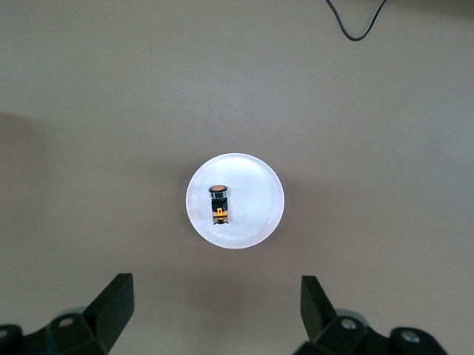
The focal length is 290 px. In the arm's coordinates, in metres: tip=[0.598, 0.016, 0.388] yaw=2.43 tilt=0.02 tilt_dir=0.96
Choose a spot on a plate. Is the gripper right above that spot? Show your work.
Plate: pixel (255, 195)
Going straight down, the gripper lands at: (230, 183)
Gap right in the picture: about 0.048 m
Gap up in the picture: about -0.025 m
Picture right, in the arm's axes = (cos(yaw), sin(yaw)) = (cos(2.43), sin(2.43)) = (-0.757, 0.653)
Picture up, in the arm's axes = (-sin(yaw), cos(yaw)) = (-0.653, -0.757)
Move = gap right * picture right + gap up * picture up = 0.048 * (-0.757, 0.653) + (-0.025) * (-0.653, -0.757) = (-0.020, 0.050) m
Goal = tip + move = (0.598, 0.016) + (-0.020, 0.050) = (0.578, 0.066) m
Distance to move = sqrt((-0.020)^2 + 0.050^2) = 0.054 m
Lined up (within 0.02 m)? 0.054 >= 0.02, so no
